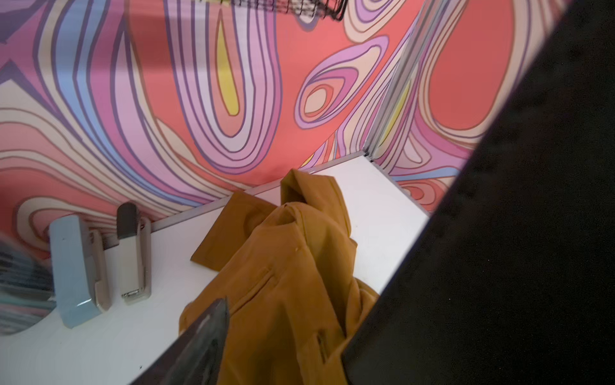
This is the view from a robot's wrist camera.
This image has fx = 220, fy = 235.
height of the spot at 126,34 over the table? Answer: 29.5 cm
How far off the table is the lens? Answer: 40.0 cm
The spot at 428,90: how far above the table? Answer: 22.9 cm
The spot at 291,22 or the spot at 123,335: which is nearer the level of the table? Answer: the spot at 123,335
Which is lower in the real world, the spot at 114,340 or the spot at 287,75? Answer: the spot at 114,340
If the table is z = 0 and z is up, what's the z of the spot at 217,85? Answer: 22.9 cm
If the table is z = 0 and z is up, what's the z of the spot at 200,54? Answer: 27.4 cm
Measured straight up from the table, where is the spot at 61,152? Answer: 16.2 cm
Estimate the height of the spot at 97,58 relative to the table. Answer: 27.0 cm
